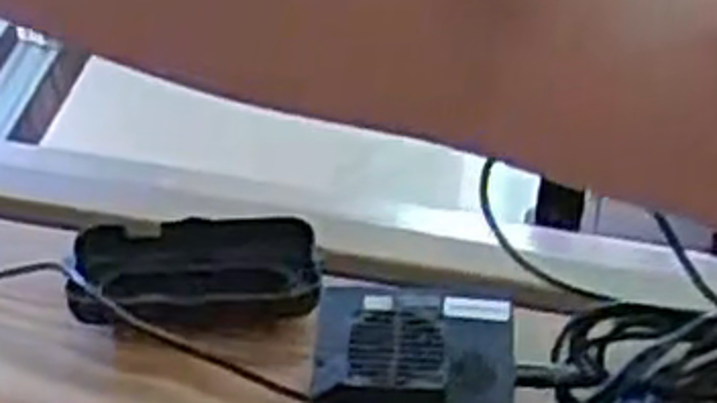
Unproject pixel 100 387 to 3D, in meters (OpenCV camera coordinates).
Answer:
(-0.110, 0.080, 0.582)

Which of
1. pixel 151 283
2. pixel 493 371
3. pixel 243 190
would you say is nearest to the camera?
pixel 493 371

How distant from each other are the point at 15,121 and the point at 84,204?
0.188 feet

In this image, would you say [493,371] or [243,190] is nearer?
[493,371]

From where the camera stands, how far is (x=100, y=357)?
594mm

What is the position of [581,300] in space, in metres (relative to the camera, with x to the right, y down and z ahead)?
(0.097, 0.043, 0.616)

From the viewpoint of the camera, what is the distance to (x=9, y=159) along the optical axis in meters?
0.708

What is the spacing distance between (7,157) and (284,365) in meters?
0.210

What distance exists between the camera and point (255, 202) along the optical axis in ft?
2.300

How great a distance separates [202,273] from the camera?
24.22 inches

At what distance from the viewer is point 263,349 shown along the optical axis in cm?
59.4

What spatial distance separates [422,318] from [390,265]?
0.332 ft

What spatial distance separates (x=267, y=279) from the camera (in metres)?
0.611

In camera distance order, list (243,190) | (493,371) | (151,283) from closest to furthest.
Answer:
(493,371) → (151,283) → (243,190)

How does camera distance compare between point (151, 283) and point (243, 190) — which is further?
point (243, 190)

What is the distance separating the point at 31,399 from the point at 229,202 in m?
0.164

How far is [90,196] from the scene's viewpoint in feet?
2.314

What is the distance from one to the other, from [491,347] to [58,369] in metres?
0.186

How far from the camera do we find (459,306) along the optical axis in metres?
0.553

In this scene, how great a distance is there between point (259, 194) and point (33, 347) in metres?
0.157

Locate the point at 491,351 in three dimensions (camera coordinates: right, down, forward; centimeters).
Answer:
(5.2, 5.9, 54.9)

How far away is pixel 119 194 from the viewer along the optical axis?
70.5 centimetres
